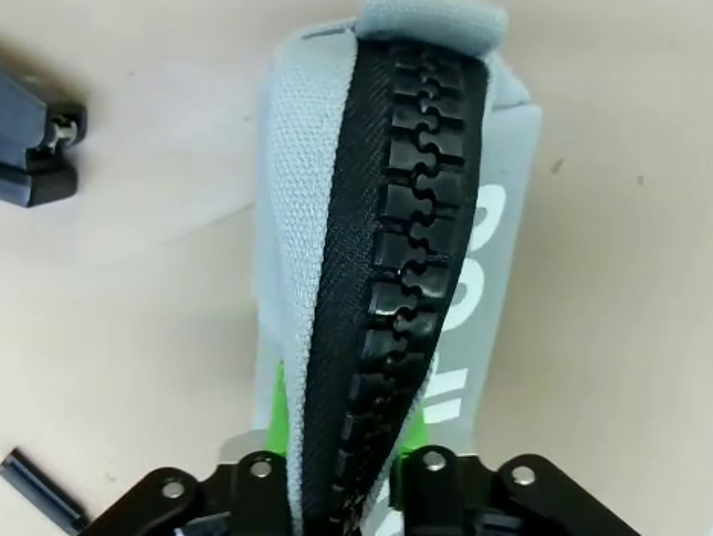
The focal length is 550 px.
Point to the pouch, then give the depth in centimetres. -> (312,174), 8.7 centimetres
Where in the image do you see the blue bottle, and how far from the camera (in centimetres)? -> This image doesn't seem to have a blue bottle in it.
